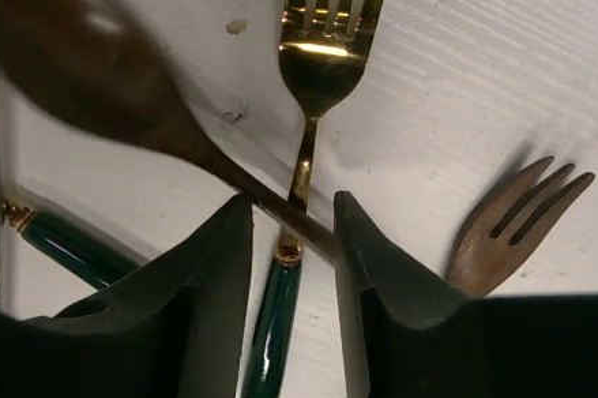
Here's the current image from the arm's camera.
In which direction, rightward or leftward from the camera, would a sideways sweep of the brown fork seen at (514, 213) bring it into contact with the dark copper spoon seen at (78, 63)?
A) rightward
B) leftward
B
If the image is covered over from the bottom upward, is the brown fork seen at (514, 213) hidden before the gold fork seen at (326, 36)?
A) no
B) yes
B
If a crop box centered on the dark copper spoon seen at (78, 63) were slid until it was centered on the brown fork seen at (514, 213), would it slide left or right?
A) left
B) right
B
